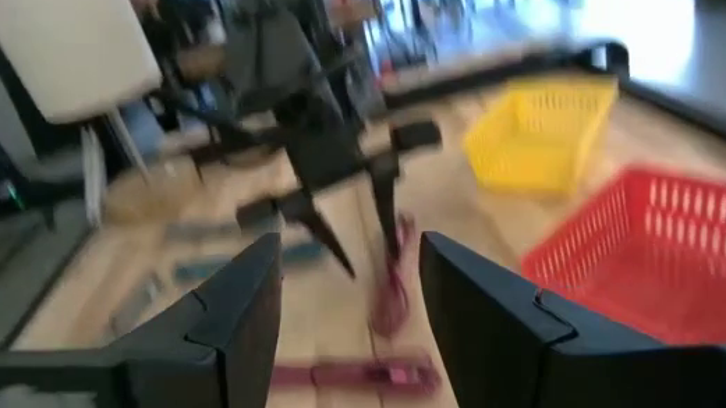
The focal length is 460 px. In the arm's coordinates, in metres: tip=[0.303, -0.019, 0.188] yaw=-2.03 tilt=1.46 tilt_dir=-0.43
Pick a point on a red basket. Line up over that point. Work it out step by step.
Red basket: at (652, 258)
Going straight down, the gripper lands: below the image
Gap right in the image ≈ 0.184 m
Gap up in the image ≈ 0.178 m
Image right, in the arm's axes = (cos(yaw), sin(yaw)) = (cos(-2.03), sin(-2.03)) = (-0.443, -0.896)
Image up, in the arm's axes = (-sin(yaw), cos(yaw)) = (0.896, -0.443)
Move = gap right · image right + gap up · image up = 0.184 · (-0.443, -0.896) + 0.178 · (0.896, -0.443) = (0.078, -0.244) m
Goal = tip + move = (0.303, -0.019) + (0.078, -0.244) = (0.381, -0.263) m
Length of the move = √(0.078² + (-0.244)²) = 0.256 m
Lined up to begin with (within 0.02 m)? 0.256 ≥ 0.02, so no
